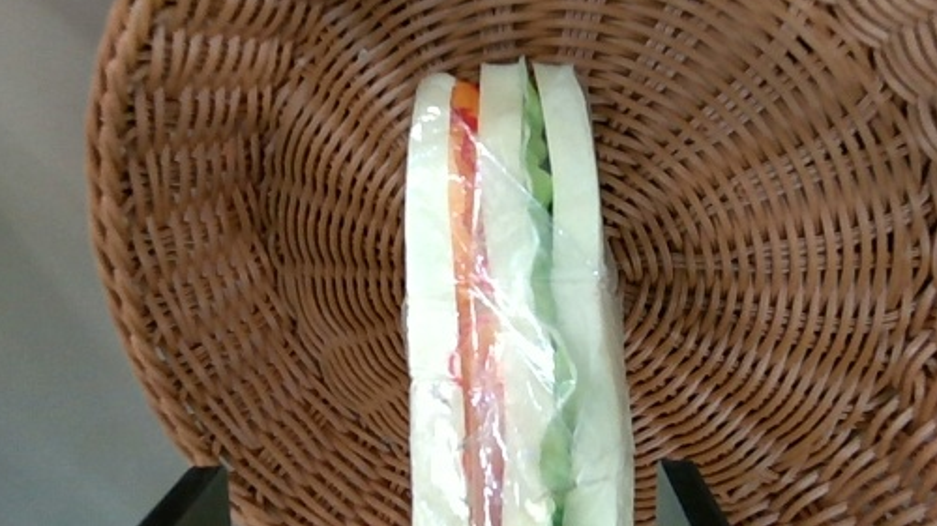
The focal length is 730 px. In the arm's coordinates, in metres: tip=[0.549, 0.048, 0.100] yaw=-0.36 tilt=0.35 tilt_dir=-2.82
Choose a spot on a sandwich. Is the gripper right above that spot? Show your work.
Sandwich: at (516, 386)
Spot straight below the gripper: (447, 422)
Gap right in the image: about 0.015 m
Gap up in the image: about 0.008 m
Image right, in the arm's axes = (cos(yaw), sin(yaw)) = (cos(-0.36), sin(-0.36)) = (0.936, -0.352)
Image up, in the arm's axes = (-sin(yaw), cos(yaw)) = (0.352, 0.936)
Move = gap right * image right + gap up * image up = 0.015 * (0.936, -0.352) + 0.008 * (0.352, 0.936) = (0.017, 0.002) m
Target = tip + move = (0.549, 0.048) + (0.017, 0.002) = (0.566, 0.050) m
Distance to move = sqrt(0.017^2 + 0.002^2) = 0.017 m
Lined up (within 0.02 m)? 0.017 < 0.02, so yes
